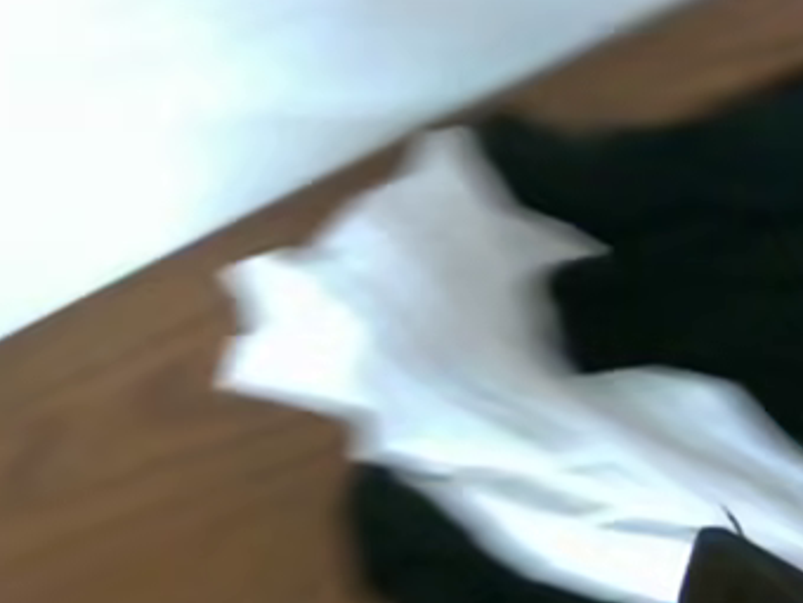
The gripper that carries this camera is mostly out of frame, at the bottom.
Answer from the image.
Operator: What's the horizontal offset of the black cloth at x=780, y=282 from the tool tip in this view? In centimeters, please. Answer in a sentence.
Robot: The sideways correction needed to align the end effector with the black cloth at x=780, y=282 is 20 cm to the right.
Operator: What's the horizontal offset of the white cloth at x=582, y=469 from the tool tip in this view? In centimeters, please. Answer in a sentence.
Robot: The sideways correction needed to align the end effector with the white cloth at x=582, y=469 is 10 cm to the right.
Operator: What's the approach-axis offset to the black cloth at x=780, y=282 from the fingertips? In centimeters, please. Answer in a sentence.
Robot: Along where the gripper points, the separation between its tips and the black cloth at x=780, y=282 is 22 cm.
Operator: What advance is still needed to bring the fingertips level with the white cloth at x=582, y=469? In centimeters, please. Answer in a sentence.
Robot: The gripper's remaining advance to be level with the white cloth at x=582, y=469 is 16 cm.
